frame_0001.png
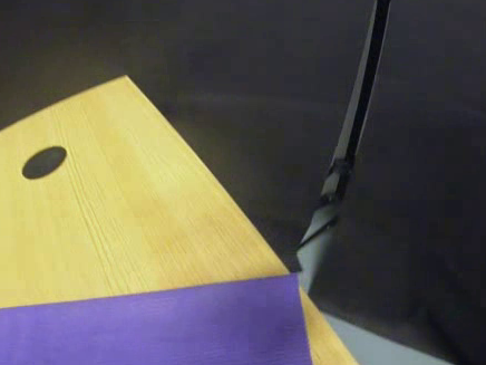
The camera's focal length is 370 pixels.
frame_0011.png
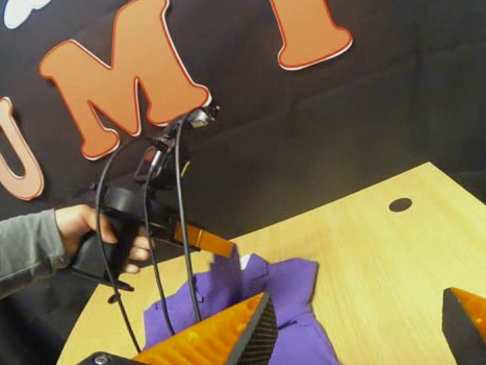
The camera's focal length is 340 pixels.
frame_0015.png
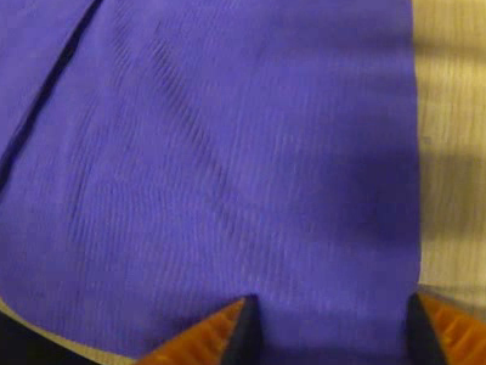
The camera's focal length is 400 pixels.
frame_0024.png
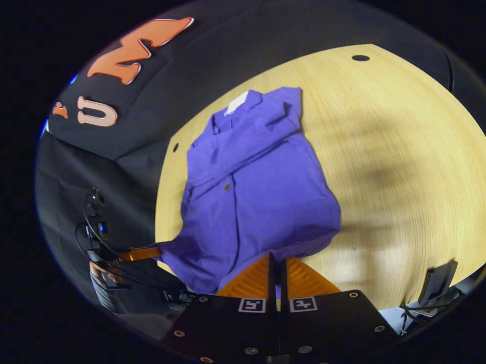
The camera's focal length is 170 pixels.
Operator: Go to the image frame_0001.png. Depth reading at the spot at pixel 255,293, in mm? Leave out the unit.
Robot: 224
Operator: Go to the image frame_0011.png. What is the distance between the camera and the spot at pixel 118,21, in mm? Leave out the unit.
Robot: 573
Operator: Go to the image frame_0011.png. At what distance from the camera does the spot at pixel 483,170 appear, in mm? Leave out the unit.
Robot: 717
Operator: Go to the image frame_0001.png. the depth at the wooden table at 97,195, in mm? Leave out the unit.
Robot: 308
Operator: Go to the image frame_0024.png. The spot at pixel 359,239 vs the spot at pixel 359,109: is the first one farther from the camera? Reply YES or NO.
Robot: NO
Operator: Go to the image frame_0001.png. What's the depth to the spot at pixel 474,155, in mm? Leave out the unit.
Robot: 531
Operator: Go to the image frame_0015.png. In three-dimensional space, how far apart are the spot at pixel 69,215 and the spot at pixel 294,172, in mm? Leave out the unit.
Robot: 106
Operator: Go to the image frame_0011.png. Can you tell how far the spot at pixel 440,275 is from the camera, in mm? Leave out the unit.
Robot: 445
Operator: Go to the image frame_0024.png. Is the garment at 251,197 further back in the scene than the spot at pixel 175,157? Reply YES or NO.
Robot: NO
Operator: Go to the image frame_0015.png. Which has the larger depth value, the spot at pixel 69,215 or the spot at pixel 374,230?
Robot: spot at pixel 69,215
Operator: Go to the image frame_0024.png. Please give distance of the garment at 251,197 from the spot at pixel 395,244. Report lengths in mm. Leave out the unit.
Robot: 252
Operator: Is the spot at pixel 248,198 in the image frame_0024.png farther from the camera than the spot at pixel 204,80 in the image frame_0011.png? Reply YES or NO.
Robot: NO
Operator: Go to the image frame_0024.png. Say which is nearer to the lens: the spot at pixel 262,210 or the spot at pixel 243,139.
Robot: spot at pixel 262,210
